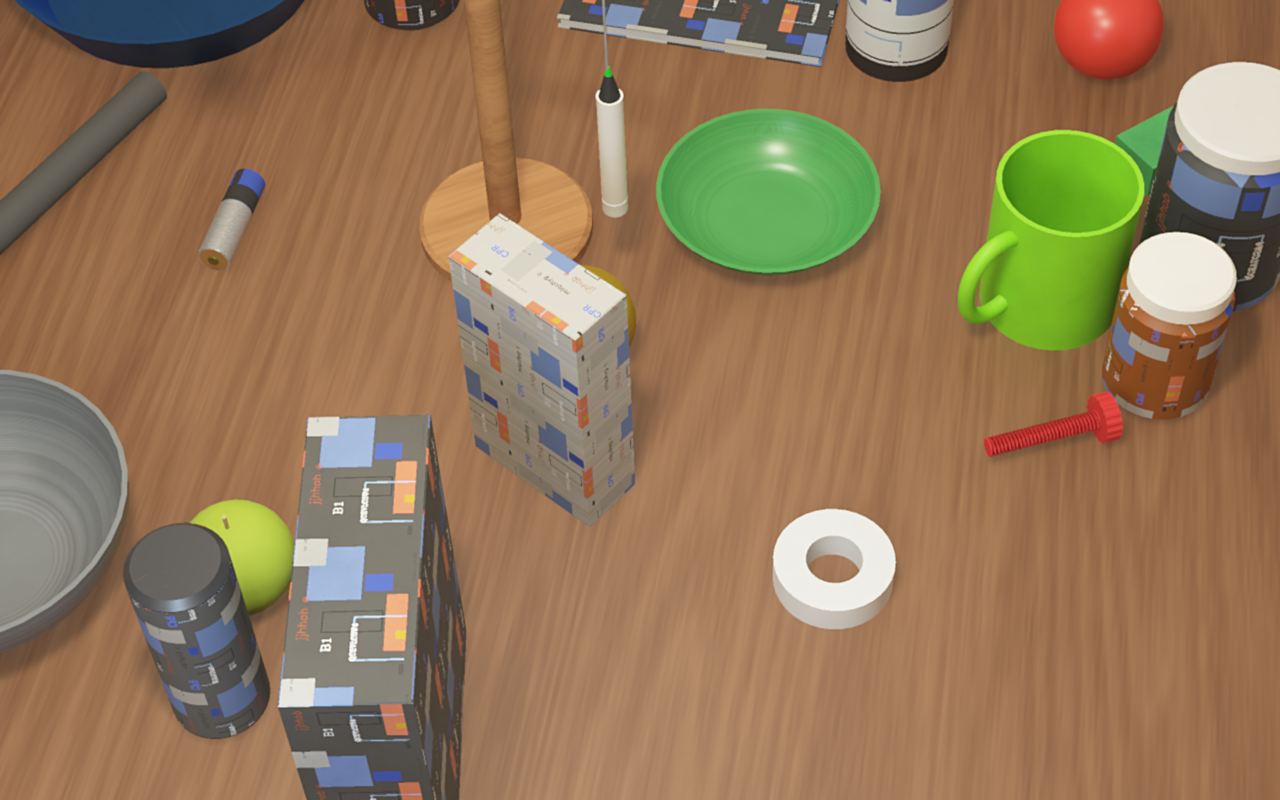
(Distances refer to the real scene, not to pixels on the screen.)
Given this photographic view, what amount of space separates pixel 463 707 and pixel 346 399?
22.7cm

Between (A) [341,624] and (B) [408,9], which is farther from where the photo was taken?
(B) [408,9]

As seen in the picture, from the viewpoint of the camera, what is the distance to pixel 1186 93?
1.27m

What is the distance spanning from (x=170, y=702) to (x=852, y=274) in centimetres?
49.2

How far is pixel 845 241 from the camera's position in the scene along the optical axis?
4.464 ft

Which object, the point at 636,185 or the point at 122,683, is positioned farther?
the point at 636,185

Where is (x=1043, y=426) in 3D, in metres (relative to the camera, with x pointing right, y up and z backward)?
(0.232, -0.015, -1.267)

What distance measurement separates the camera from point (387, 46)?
4.936ft

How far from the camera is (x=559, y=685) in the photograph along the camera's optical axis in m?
1.19

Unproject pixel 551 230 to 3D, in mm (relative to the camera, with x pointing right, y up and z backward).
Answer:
(-55, 106, -1377)

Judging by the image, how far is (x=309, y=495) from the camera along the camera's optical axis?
3.380 ft

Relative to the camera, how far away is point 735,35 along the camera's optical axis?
1489 millimetres

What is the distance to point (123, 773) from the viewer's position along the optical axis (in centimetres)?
116.6

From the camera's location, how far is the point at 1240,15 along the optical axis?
1.50m

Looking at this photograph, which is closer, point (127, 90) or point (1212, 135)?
point (1212, 135)

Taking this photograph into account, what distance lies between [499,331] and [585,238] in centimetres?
21.5

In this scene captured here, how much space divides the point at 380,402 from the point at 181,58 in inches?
12.73
